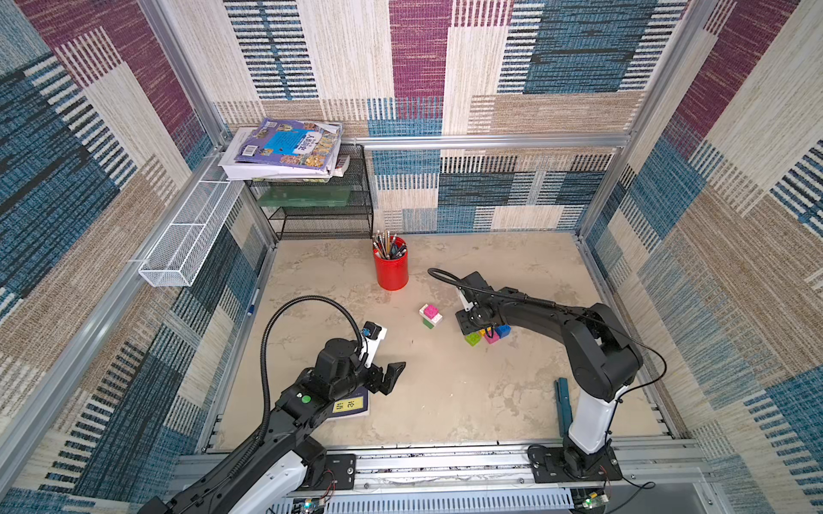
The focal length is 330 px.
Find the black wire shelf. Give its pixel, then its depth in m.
(341, 179), 0.857 m
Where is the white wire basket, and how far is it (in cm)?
(178, 256), 72.0 cm
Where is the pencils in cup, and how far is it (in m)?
(385, 245), 1.022 m
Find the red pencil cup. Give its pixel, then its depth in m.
(391, 275), 1.039 m
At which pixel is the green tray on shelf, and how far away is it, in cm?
(271, 195), 102.6 cm
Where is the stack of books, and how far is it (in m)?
(277, 149), 0.813 m
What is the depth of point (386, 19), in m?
0.73
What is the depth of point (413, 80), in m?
0.84
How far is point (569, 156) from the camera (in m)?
1.03
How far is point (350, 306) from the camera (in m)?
1.04
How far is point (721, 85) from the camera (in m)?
0.69
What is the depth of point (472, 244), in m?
1.22
